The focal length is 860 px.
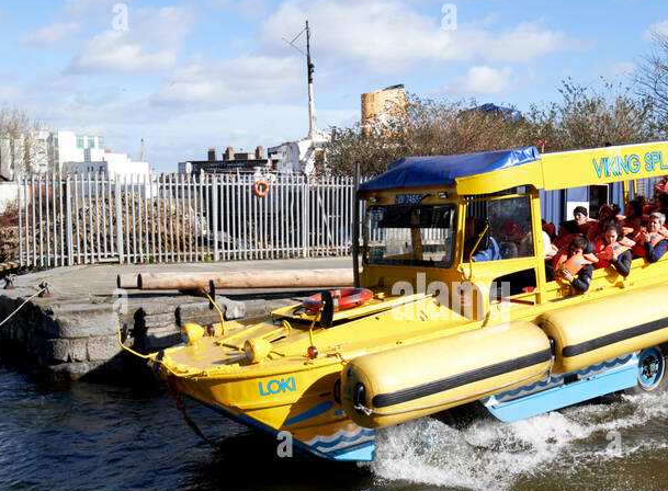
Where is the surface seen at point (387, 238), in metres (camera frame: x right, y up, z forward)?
(0.61, 0.08, 9.76)

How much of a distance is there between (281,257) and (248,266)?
8.48 feet

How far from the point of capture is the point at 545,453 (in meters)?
8.98

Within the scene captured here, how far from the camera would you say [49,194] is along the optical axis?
72.6 ft

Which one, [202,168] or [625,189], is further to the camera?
[202,168]

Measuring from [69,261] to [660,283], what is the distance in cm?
1632

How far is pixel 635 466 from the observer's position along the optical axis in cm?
836

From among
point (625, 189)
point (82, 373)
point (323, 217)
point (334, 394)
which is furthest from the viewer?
point (323, 217)

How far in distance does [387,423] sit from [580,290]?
123 inches

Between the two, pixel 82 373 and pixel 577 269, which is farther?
pixel 82 373

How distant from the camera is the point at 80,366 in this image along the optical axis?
1405cm

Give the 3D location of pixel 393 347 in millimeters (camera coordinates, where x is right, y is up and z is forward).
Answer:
(542, -937, 7870)

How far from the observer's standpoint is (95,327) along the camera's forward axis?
46.7 ft

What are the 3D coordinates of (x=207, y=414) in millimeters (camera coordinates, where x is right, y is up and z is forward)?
(-1689, -2294, 11797)

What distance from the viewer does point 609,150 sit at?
9399 millimetres

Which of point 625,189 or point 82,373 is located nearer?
point 625,189

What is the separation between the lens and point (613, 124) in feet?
93.4

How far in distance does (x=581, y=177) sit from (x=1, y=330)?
11.5 m

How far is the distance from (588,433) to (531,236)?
247 centimetres

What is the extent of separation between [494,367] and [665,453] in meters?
2.57

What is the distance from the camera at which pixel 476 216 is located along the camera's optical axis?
886cm

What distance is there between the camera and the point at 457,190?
867cm

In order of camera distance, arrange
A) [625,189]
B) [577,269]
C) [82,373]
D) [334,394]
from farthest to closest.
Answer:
[82,373], [625,189], [577,269], [334,394]
